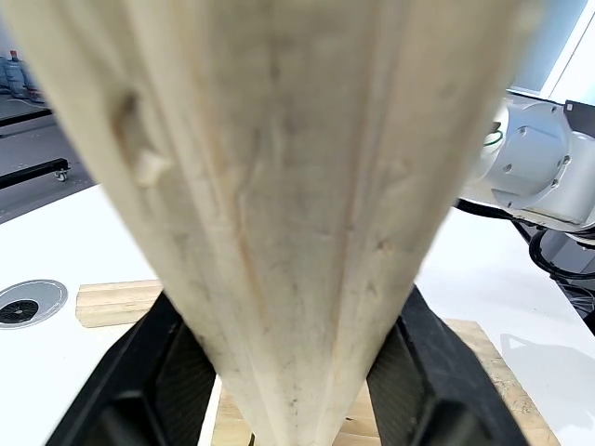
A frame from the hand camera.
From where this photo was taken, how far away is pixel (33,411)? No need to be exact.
18 cm
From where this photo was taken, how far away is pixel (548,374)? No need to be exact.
27 cm
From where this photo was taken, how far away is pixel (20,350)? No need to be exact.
21 cm
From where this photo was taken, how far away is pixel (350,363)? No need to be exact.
6 cm
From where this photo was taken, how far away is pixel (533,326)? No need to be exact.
33 cm
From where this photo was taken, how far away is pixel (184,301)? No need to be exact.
6 cm
